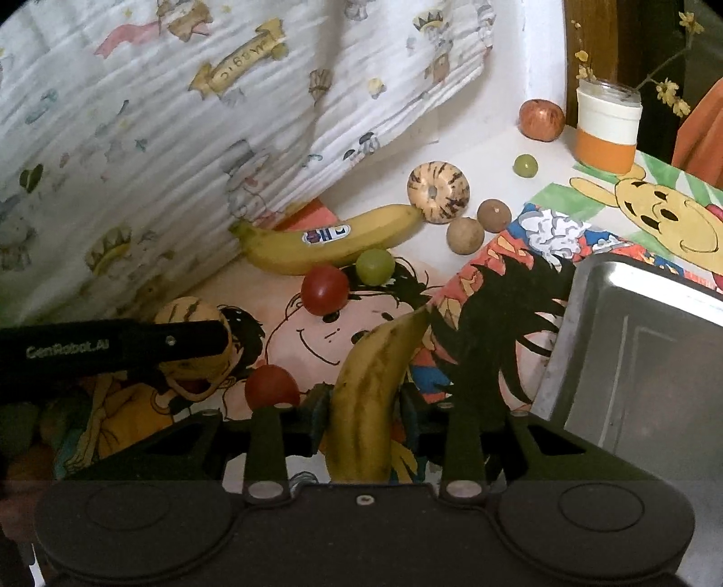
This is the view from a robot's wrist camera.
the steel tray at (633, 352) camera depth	6.2 inches
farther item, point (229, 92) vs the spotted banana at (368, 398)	point (229, 92)
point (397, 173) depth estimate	13.0 inches
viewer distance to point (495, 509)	1.9 inches
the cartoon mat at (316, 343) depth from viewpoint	8.2 inches
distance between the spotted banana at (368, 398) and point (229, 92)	7.6 inches
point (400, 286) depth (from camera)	9.1 inches
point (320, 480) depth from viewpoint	5.5 inches
